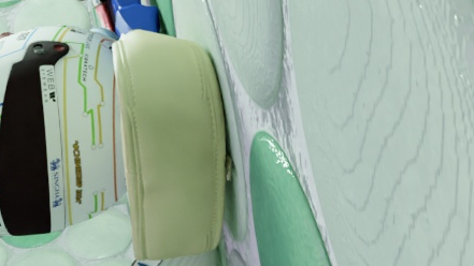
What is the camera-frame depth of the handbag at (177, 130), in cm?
90.0
